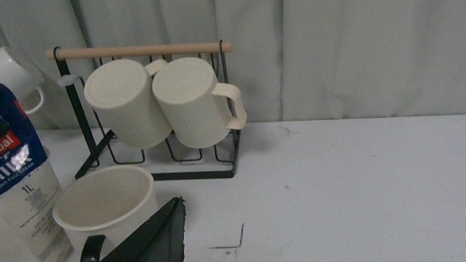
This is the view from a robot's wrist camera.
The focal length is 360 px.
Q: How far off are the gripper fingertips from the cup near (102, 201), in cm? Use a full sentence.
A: Right now, the cup near (102, 201) is 38.0cm from the gripper tips.
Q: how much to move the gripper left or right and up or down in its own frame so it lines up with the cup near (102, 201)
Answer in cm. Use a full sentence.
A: The sideways and vertical offset from the gripper's axis to the cup near (102, 201) is 21.8cm left and 21.3cm down.
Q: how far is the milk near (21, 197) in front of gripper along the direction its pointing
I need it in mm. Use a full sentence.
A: The approach-axis offset between the TCP and the milk near (21, 197) is 174mm.
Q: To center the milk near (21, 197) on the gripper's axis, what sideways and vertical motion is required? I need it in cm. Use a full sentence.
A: Aligning the claw with the milk near (21, 197) in the tool frame takes 25.7cm left and 16.0cm down.
